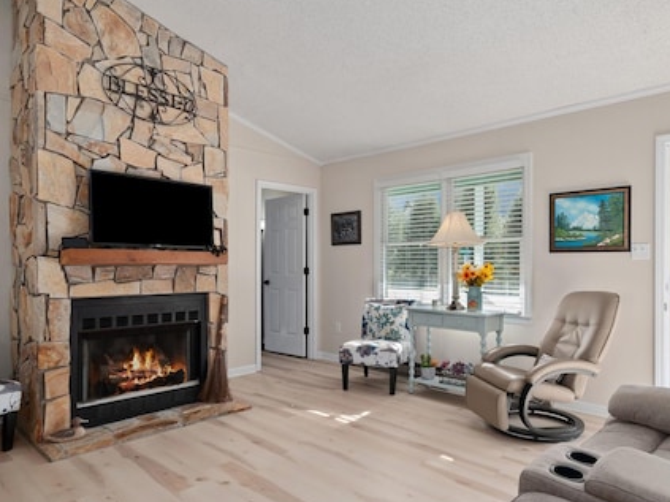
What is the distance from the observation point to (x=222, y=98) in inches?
175

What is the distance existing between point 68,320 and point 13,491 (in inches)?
43.3

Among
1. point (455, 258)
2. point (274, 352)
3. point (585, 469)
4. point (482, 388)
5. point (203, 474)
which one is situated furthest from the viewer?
point (274, 352)

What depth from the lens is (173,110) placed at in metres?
4.10

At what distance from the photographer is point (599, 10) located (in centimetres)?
288

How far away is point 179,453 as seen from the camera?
10.6 ft

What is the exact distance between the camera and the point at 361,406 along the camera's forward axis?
4203 millimetres

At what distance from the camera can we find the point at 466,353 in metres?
4.81

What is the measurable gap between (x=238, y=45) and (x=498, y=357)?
334 cm

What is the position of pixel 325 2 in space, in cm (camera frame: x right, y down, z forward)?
(-6, -168, 331)

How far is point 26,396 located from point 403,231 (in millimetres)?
3736

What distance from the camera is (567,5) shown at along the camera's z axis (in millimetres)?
2894

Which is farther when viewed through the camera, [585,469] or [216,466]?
[216,466]

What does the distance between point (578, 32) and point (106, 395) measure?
4186mm

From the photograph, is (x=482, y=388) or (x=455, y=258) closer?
(x=482, y=388)

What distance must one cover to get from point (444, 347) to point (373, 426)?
5.30 feet

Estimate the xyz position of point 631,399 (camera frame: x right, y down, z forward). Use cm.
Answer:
(134, 67, 217)

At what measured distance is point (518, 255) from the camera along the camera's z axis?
447cm

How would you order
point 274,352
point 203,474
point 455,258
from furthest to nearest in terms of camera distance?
point 274,352 > point 455,258 > point 203,474

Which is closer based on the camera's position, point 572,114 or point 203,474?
point 203,474

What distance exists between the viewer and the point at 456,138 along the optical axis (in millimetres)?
4915

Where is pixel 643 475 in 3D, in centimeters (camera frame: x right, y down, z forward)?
(88, 64, 136)

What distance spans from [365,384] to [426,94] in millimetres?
2862
